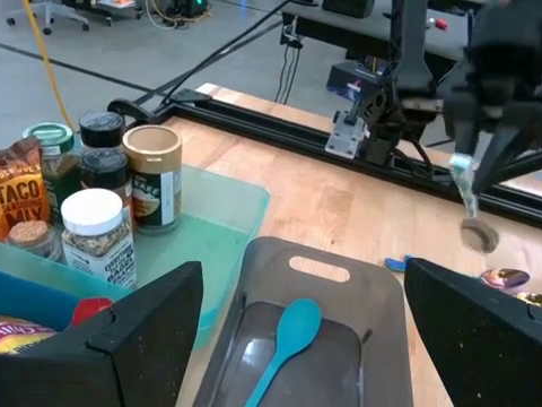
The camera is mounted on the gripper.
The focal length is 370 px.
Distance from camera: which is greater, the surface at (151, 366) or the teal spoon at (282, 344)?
teal spoon at (282, 344)
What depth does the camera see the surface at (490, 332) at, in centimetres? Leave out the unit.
7.0
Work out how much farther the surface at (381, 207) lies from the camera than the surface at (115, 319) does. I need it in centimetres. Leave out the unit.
47.5
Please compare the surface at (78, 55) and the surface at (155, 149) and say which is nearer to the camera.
surface at (155, 149)
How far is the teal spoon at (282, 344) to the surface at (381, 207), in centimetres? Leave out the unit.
28.5
